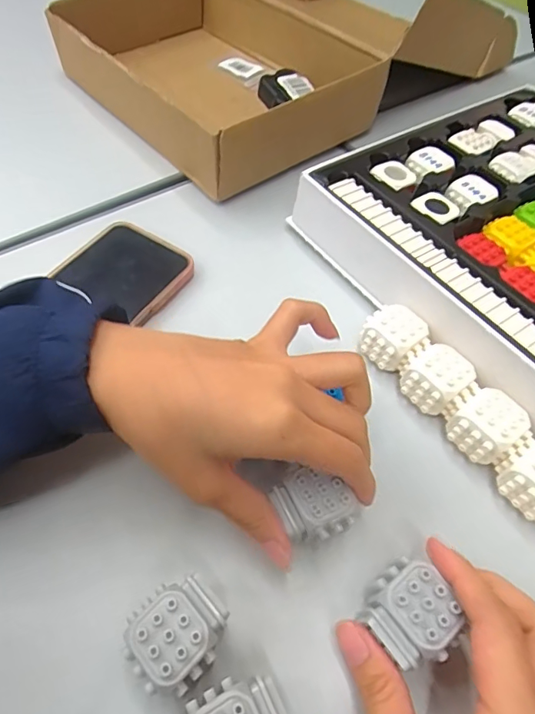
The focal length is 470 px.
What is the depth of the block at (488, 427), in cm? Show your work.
Endpoints: (461, 453), (513, 400)
True size ≈ 4.4 cm
Apparent size = √((513 - 461)² + (453 - 400)²) = 74 px
Distance = focal length · true size / apparent size = 470 · 4.4 / 74 = 27.9 cm
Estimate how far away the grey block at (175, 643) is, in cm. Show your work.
Endpoints: (137, 676), (214, 598)
True size ≈ 5.0 cm
Apparent size = √((214 - 137)² + (676 - 598)²) = 110 px
Distance = focal length · true size / apparent size = 470 · 5.0 / 110 = 21.4 cm
